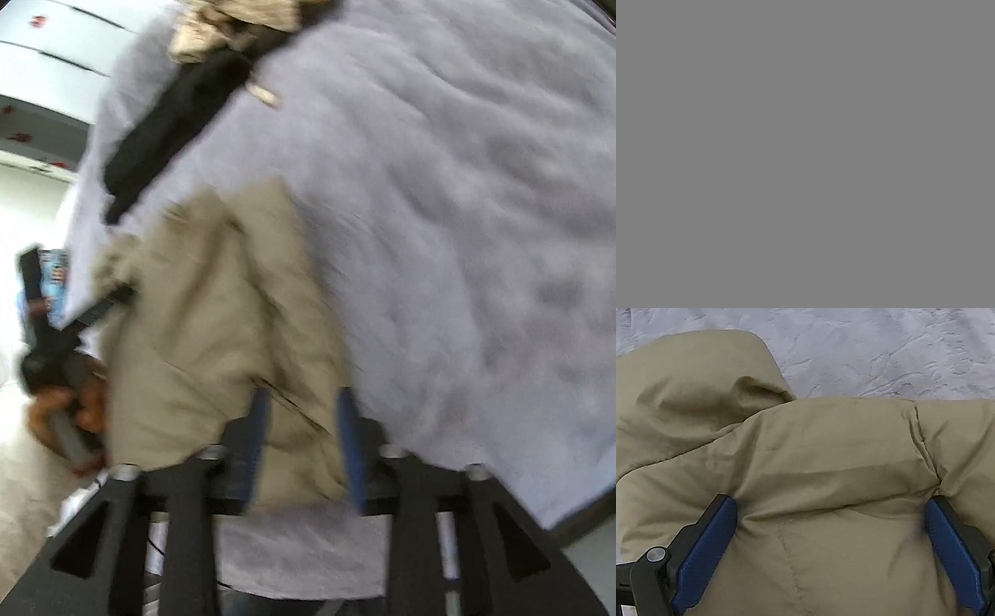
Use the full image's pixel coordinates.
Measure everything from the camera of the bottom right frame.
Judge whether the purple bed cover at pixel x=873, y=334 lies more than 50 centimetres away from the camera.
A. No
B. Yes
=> A
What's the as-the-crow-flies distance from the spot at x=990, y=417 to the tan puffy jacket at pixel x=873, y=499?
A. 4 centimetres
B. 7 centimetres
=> B
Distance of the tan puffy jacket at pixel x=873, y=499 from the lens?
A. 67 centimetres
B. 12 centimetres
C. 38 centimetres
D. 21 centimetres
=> B
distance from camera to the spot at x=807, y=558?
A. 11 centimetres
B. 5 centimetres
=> A
